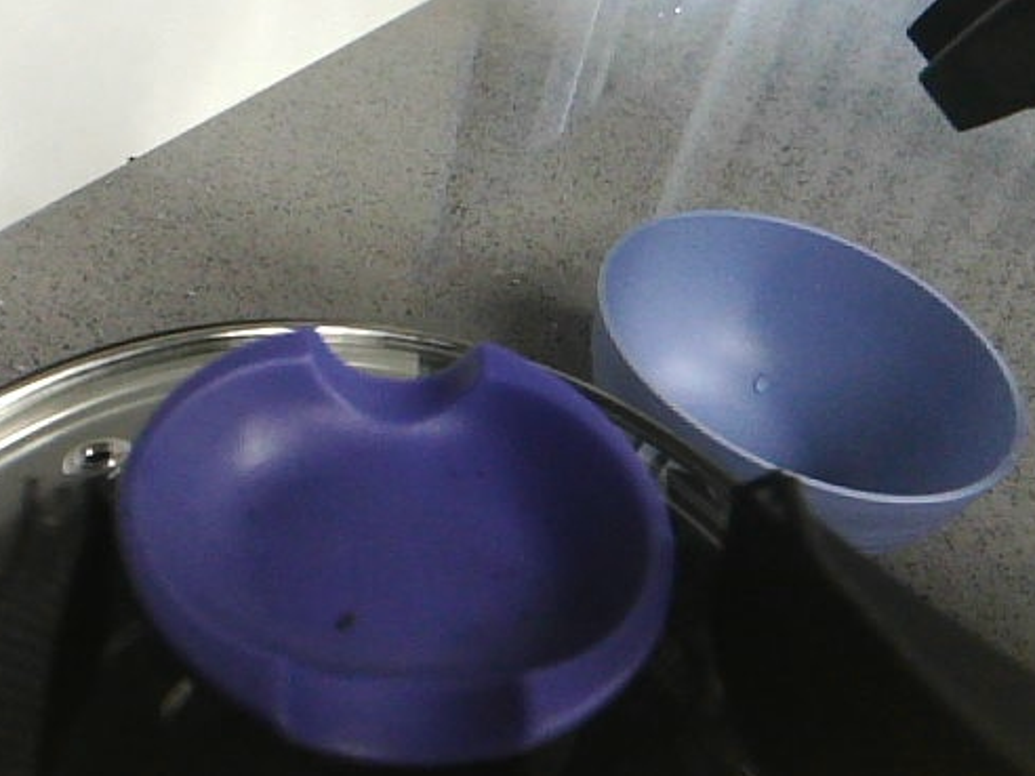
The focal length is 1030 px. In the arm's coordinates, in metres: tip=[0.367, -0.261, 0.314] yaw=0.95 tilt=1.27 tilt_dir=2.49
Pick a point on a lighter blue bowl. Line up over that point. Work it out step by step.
Lighter blue bowl: pixel (785, 348)
Going straight down, the gripper lands at: (417, 568)
Offset right in the image ≈ 0.174 m
Offset up in the image ≈ 0.245 m
Image right, in the arm's axes = (cos(yaw), sin(yaw)) = (cos(0.95), sin(0.95)) = (0.582, 0.813)
Image up, in the arm's axes = (-sin(yaw), cos(yaw)) = (-0.813, 0.582)
Move = offset right * image right + offset up * image up = 0.174 * (0.582, 0.813) + 0.245 * (-0.813, 0.582) = (-0.098, 0.284) m
Goal = tip + move = (0.367, -0.261) + (-0.098, 0.284) = (0.269, 0.023) m
Length of the move = sqrt((-0.098)^2 + 0.284^2) = 0.300 m
Lined up before the move (within 0.02 m)? 0.300 >= 0.02, so no
